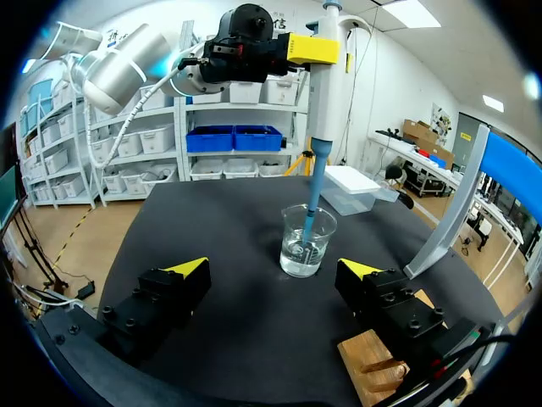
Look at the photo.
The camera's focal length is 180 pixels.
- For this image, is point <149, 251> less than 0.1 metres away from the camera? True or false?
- False
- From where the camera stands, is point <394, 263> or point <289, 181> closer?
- Point <394, 263>
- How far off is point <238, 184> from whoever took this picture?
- About 0.454 metres
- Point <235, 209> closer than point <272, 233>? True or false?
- False
